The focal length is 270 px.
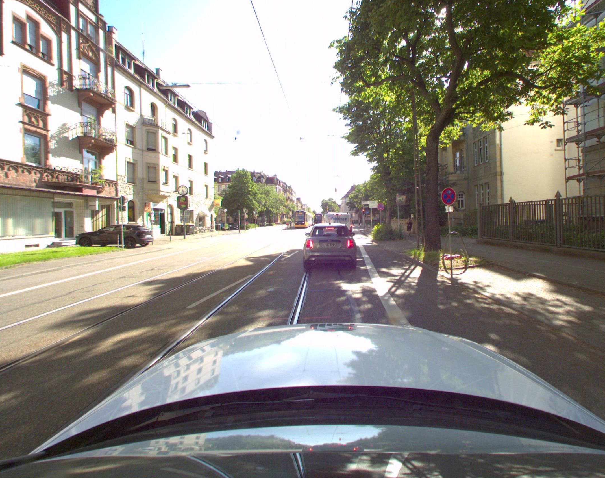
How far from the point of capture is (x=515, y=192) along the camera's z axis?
2053 centimetres

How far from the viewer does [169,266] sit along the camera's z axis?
34.8 ft

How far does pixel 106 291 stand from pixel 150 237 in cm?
1457

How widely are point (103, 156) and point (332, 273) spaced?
78.1 ft

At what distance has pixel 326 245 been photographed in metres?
8.41

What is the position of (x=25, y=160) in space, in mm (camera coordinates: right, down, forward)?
(-16284, -4645, 17670)

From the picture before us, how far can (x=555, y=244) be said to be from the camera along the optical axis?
30.4 feet

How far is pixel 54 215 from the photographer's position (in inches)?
770

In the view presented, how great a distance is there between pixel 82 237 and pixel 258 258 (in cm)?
1431

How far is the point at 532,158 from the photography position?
2021 centimetres

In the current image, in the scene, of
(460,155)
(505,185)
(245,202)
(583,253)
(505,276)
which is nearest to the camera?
(505,276)

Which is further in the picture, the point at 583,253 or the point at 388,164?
the point at 388,164

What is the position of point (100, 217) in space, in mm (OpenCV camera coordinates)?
(-15985, -1751, 23607)

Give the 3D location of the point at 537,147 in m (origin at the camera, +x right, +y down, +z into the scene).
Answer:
(19.27, -7.34, 20.12)

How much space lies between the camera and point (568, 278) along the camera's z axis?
5.70m

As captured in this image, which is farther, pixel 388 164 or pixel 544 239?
pixel 388 164

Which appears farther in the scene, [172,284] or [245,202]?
[245,202]

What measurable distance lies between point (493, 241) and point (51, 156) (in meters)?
27.0

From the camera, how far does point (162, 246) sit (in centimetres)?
2135

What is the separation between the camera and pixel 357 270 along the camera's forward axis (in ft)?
27.4

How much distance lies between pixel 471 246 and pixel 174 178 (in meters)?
32.9

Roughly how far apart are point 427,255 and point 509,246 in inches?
201

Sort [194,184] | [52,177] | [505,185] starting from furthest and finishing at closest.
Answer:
[194,184] → [505,185] → [52,177]
